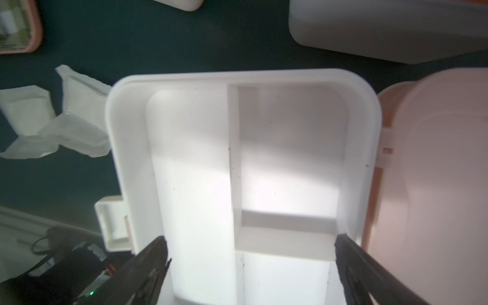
Move the jaws to point at the lid at (438, 111): how far each way? Right 11.9cm / up 6.0cm.
Estimate how far from the lens the lid at (438, 111) is. 10.8cm.
